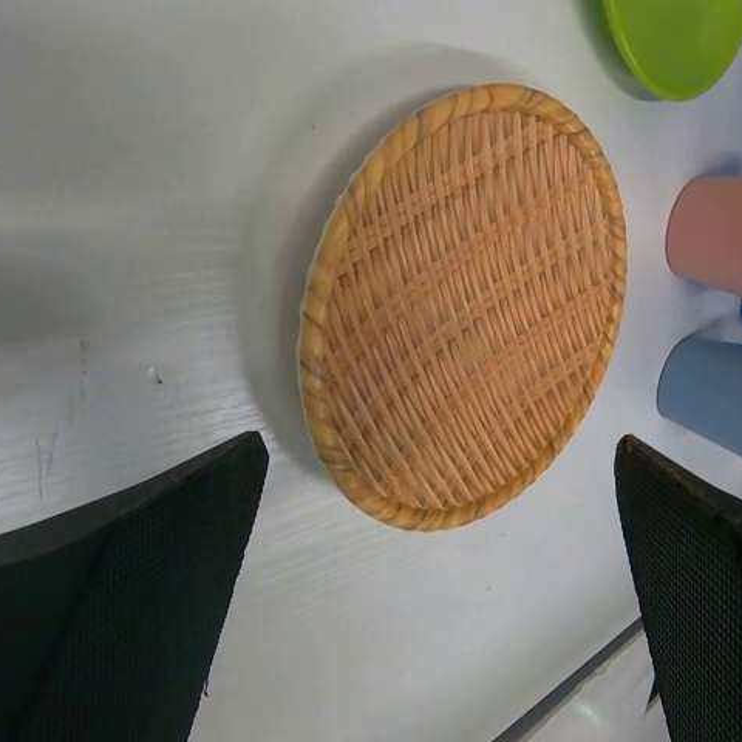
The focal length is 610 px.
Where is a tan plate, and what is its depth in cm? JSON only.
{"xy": [466, 292], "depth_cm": 24.2}
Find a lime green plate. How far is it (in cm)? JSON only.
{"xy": [679, 45], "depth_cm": 29.6}
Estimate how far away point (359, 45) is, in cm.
19.1
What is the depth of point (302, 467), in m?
0.224
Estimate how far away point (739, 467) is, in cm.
57.8
